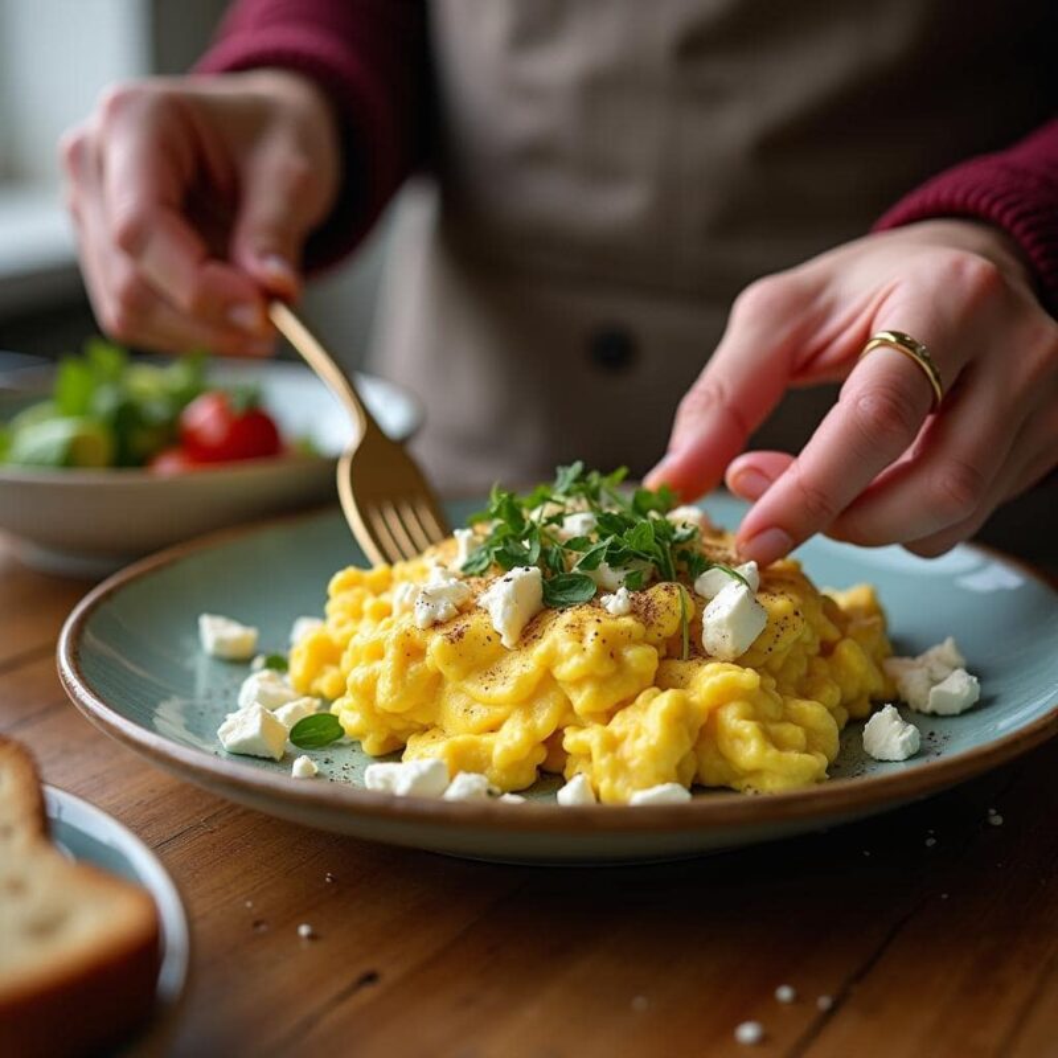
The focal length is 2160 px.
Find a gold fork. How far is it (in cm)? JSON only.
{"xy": [372, 466], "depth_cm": 61.7}
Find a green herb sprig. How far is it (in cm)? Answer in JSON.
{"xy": [581, 556], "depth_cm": 49.9}
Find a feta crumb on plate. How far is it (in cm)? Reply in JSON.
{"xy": [935, 680], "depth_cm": 51.0}
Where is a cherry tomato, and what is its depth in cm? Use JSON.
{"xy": [226, 430], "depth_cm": 74.3}
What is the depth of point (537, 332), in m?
0.775
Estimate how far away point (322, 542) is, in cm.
61.4
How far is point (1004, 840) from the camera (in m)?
0.475
